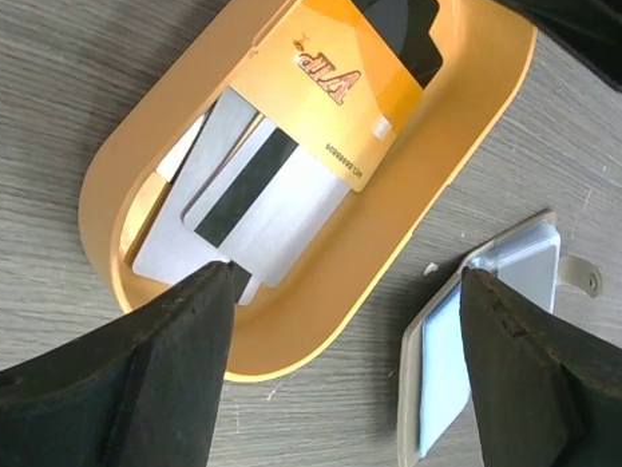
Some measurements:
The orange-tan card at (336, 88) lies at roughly 8.6 inches from the camera.
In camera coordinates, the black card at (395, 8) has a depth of 8.9 inches.
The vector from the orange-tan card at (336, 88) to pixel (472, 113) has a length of 2.4 inches.
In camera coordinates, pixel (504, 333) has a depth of 4.1 inches.
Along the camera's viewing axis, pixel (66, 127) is 7.1 inches out.
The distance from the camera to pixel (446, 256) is 12.3 inches.
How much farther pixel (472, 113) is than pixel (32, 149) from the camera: 2.3 inches.
